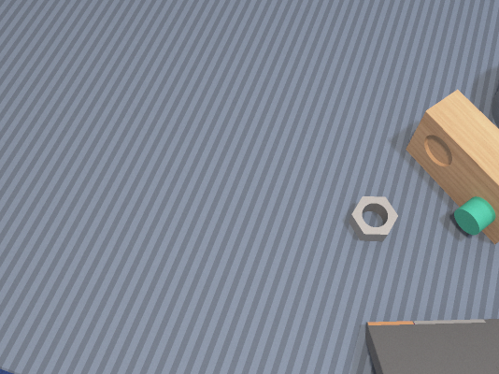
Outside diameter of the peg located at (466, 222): 3 centimetres
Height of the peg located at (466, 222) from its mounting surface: 2 centimetres
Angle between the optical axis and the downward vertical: 25 deg
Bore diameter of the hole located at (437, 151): 4 centimetres
